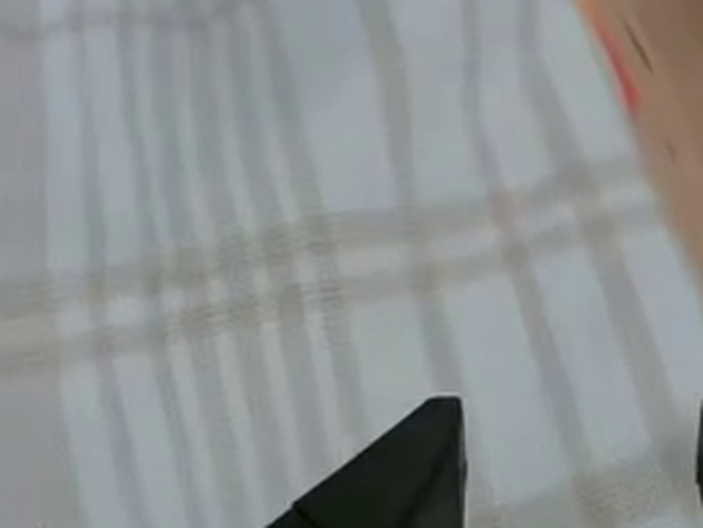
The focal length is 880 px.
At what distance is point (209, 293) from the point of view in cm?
20.5

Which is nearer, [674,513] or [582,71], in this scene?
[674,513]

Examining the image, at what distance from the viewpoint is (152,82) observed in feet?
0.718

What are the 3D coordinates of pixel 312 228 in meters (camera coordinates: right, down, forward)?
(-0.009, -0.008, 0.211)

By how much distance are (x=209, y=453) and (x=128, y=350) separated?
0.096ft

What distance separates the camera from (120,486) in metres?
0.188

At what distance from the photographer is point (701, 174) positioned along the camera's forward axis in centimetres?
21.7

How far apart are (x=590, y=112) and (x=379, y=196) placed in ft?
0.198

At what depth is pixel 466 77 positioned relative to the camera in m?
0.228

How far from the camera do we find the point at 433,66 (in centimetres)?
22.8

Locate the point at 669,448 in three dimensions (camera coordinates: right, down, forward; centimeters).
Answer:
(7.2, 4.2, 19.0)

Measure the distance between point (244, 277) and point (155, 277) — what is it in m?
0.020

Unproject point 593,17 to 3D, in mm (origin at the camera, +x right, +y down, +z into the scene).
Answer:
(67, -68, 235)

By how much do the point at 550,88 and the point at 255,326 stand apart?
9.8 cm

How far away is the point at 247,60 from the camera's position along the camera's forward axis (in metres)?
0.227

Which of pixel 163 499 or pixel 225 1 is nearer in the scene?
pixel 163 499

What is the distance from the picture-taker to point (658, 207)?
21.3cm

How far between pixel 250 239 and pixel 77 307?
40mm

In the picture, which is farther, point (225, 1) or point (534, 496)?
point (225, 1)

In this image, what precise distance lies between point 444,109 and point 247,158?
51 mm

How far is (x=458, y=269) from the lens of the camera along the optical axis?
0.207 m
